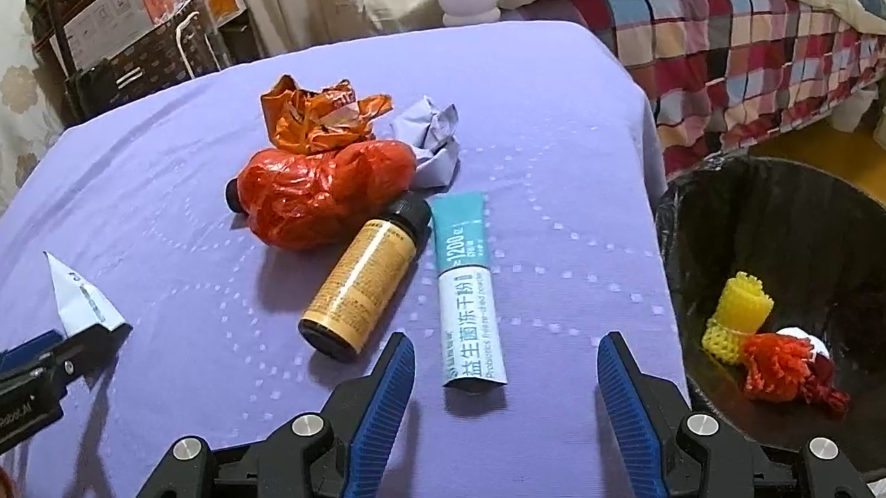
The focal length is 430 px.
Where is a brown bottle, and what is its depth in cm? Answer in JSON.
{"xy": [363, 286], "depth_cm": 14.1}
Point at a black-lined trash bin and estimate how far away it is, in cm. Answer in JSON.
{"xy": [811, 233], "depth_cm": 31.8}
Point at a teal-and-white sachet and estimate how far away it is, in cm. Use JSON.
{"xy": [471, 288], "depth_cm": 14.5}
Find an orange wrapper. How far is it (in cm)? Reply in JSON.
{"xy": [319, 112], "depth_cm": 19.7}
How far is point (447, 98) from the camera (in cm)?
26.0
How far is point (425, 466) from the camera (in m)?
0.114
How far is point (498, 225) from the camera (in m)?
0.179
